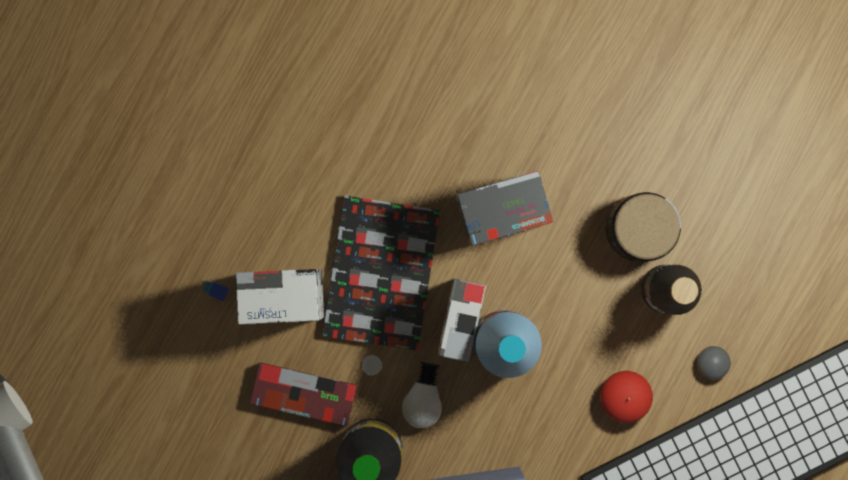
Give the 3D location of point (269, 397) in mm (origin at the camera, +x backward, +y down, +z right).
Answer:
(-3006, 193, -190)

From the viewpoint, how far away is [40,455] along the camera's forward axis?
302.9cm

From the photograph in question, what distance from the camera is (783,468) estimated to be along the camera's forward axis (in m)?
3.014

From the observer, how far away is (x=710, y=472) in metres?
3.012

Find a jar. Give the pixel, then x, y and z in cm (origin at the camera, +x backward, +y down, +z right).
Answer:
(643, 227), at (-290.9, -1.5, 26.1)

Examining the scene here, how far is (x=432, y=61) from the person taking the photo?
3034 mm

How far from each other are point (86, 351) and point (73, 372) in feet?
0.100

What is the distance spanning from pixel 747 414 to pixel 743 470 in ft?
0.227

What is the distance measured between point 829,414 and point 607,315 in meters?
0.298

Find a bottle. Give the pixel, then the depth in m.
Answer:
(370, 451), 2.789 m

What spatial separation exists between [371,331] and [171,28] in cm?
45.0

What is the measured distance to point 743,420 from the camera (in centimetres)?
301.3

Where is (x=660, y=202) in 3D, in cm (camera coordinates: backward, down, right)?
(-290.9, -4.5, 28.1)

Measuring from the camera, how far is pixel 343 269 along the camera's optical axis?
3015 mm

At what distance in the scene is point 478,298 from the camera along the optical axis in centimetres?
286.6

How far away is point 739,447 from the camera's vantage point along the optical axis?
301.2 centimetres
